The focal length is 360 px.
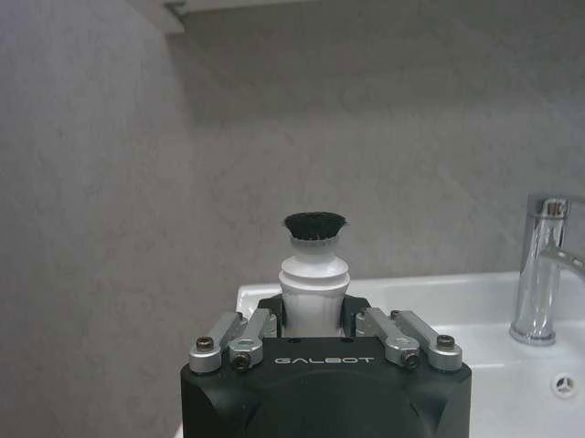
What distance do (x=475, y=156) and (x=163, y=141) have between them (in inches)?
17.58

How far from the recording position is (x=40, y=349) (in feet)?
1.967

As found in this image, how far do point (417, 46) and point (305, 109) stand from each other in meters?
0.170

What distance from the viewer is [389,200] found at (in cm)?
51.8

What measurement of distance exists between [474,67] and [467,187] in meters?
0.162

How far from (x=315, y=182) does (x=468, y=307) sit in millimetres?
283

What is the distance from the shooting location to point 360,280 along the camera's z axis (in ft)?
1.761

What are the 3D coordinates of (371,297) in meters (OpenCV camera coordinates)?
(0.112, 0.105, 0.516)

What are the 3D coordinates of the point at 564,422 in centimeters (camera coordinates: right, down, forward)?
(31.6, 23.2, 41.6)

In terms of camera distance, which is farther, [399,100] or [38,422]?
[38,422]

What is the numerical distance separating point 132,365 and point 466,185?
600 millimetres

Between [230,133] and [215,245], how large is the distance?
16.9 cm

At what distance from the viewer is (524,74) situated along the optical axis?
0.477m

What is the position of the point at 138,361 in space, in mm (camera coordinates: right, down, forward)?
(-259, 230, 596)

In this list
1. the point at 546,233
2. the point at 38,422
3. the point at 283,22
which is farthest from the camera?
the point at 38,422

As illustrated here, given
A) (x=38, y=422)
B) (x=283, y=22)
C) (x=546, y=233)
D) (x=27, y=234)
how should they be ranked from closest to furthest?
(x=546, y=233) → (x=283, y=22) → (x=27, y=234) → (x=38, y=422)

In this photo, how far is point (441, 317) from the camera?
1.691 feet

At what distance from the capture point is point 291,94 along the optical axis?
0.500 metres

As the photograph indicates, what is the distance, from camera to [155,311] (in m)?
0.577

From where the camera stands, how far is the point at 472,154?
499mm

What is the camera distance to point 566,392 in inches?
16.52

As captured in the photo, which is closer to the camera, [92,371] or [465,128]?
[465,128]

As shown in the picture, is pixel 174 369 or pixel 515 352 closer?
pixel 515 352
